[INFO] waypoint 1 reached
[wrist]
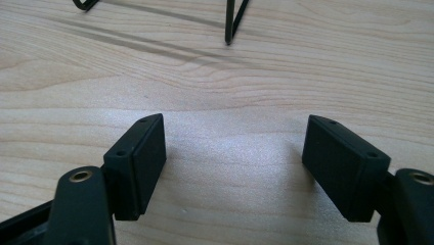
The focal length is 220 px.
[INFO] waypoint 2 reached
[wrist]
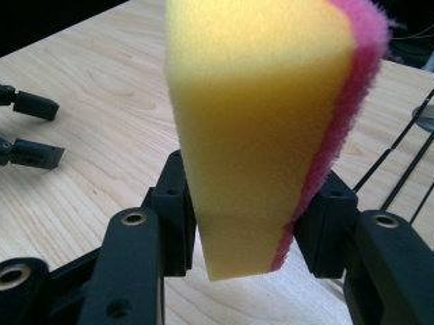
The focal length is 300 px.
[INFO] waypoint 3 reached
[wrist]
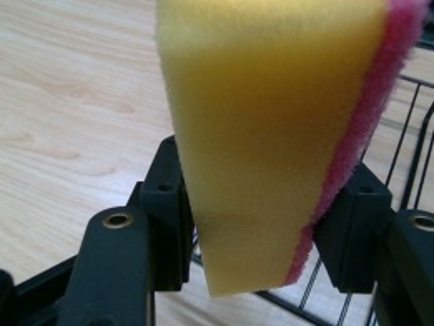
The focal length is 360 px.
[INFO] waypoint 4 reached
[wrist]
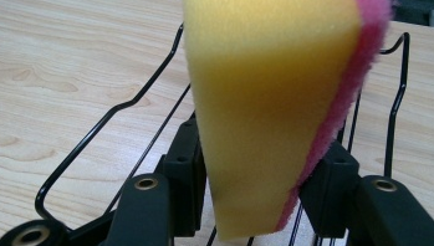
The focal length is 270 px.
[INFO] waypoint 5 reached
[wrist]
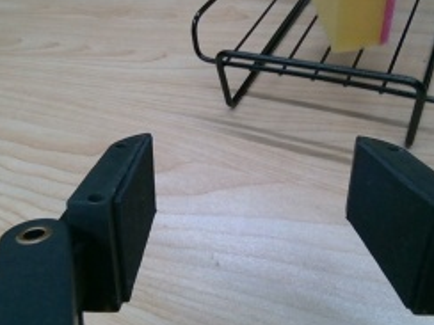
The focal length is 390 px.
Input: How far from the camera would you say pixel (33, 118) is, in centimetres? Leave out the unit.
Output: 28.5
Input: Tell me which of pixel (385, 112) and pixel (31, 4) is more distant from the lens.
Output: pixel (31, 4)
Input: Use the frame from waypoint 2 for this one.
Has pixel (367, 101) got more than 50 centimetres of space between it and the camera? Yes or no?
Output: No.
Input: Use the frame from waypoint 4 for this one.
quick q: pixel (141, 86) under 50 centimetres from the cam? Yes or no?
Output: Yes.
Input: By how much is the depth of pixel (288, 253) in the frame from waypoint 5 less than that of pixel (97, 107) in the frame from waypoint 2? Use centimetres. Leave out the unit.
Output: 17.0
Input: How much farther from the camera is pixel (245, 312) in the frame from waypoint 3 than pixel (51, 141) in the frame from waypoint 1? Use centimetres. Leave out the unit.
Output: 8.8
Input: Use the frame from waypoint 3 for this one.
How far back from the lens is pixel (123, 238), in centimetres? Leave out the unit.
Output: 6.5
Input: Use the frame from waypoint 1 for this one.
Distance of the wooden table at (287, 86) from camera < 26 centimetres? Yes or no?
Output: Yes.
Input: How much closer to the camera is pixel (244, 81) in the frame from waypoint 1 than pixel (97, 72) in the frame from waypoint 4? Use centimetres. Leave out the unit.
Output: 11.6
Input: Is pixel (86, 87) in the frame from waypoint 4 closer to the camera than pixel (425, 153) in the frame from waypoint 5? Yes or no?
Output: No.
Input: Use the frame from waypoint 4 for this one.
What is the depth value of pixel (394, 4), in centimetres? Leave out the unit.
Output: 141.6
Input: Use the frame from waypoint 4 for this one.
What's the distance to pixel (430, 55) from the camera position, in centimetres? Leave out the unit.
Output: 24.0
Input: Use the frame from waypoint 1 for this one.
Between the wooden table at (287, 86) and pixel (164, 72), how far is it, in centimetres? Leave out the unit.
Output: 7.2
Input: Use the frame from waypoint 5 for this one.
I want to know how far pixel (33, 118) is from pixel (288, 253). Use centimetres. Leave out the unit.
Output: 21.3
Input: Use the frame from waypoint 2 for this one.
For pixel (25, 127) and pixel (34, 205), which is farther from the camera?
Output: pixel (25, 127)
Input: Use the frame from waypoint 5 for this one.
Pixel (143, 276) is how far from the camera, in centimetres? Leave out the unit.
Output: 18.6
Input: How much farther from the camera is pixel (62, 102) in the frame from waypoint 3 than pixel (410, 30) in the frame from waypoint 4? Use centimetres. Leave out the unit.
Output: 4.8
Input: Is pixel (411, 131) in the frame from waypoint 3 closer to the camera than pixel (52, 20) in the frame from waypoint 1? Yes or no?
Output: No.
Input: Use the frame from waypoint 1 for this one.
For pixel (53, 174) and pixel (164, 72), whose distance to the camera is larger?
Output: pixel (164, 72)
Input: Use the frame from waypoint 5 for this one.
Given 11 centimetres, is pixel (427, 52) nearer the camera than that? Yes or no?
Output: No.
